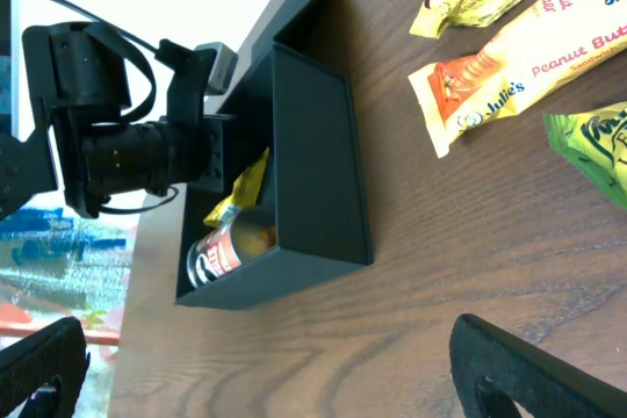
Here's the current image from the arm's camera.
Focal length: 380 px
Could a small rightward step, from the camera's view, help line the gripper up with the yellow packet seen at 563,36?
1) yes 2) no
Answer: 1) yes
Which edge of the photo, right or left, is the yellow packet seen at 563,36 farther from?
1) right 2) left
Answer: 2) left
